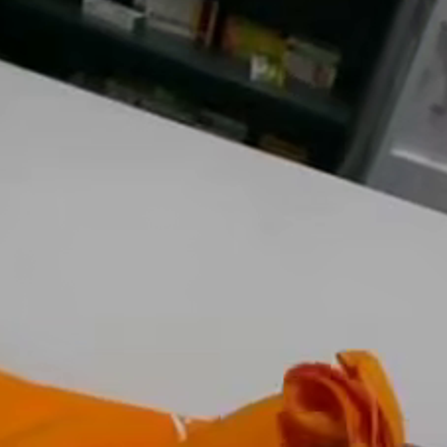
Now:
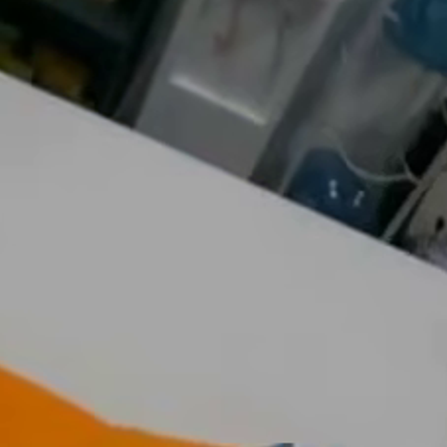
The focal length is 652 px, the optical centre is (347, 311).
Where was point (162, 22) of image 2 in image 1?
[377, 100]
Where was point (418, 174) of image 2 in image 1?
out of view
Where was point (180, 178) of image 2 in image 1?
out of view
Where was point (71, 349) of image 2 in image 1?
out of view
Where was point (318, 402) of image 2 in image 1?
out of view
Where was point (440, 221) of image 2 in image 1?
out of view
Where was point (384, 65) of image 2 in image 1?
out of view
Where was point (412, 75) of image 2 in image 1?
out of view
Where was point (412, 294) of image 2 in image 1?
out of view
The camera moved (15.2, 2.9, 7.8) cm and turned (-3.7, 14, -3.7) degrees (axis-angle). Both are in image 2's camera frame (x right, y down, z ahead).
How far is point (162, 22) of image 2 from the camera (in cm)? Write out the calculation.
Match in image 1: (377, 100)
Lens distortion: small
Without the rotation = (377, 100) rotated by (3.7, -14, 3.7) degrees = (231, 46)
Disparity in x = 231 - 162 = 69 px
Pixels from centre = 231 - 347 = -116 px
Depth = (focal length × move right - pixels from centre × move ahead) / disparity = (652 × 15.2 - (-116) × 7.8) / 69 = (9910.4 - (-904.8)) / 69 = 10815.2 / 69 = 156.7 cm
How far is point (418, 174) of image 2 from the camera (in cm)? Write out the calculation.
Match in image 1: out of view, so can't triangulate
Estimated depth ≈ 186.2 cm
